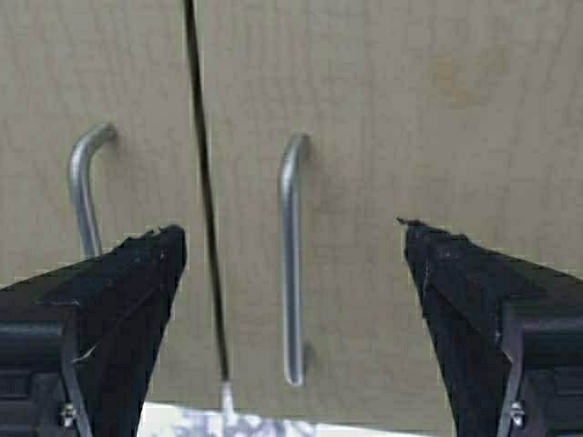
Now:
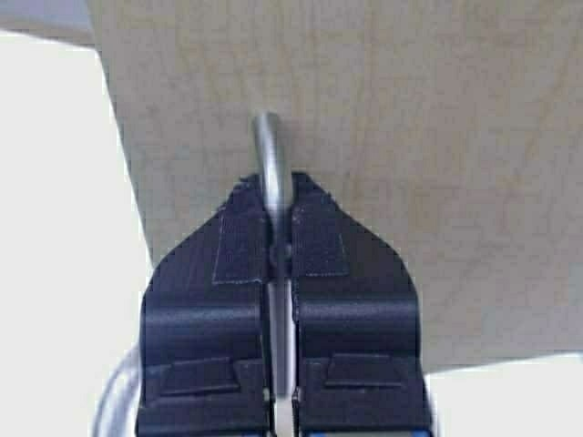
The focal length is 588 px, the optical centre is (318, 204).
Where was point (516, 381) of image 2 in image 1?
out of view
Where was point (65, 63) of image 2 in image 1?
out of view
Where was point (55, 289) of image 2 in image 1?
out of view
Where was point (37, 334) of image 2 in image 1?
out of view
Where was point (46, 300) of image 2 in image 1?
out of view
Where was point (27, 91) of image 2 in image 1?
out of view
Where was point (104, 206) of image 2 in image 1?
out of view
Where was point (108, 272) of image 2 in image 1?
out of view
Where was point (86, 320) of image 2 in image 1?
out of view
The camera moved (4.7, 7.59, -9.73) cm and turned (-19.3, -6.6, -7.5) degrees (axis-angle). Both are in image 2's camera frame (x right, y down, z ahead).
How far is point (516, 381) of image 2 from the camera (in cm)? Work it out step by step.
In image 1: out of view, so can't triangulate
Depth by eye ≈ 57.7 cm
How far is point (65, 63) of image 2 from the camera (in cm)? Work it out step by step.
In image 1: out of view, so can't triangulate
Depth by eye ≈ 83.3 cm
